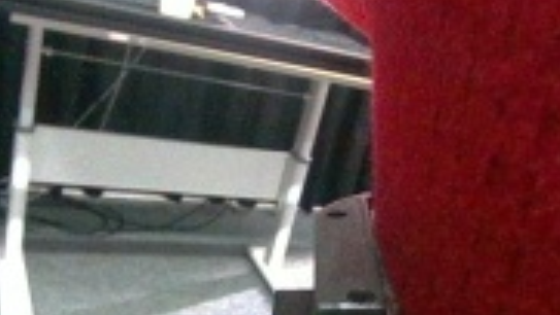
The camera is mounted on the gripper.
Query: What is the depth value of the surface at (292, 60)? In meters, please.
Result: 1.14 m.
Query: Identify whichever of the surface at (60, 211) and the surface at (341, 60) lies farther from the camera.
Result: The surface at (60, 211).
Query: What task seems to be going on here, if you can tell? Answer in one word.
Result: Unclear
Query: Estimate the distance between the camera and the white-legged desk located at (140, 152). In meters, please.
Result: 1.74 m.
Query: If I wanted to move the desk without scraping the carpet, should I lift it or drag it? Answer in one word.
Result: Lift
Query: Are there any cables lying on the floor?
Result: Yes, dark cables.
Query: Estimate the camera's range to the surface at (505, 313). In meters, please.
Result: 0.06 m.
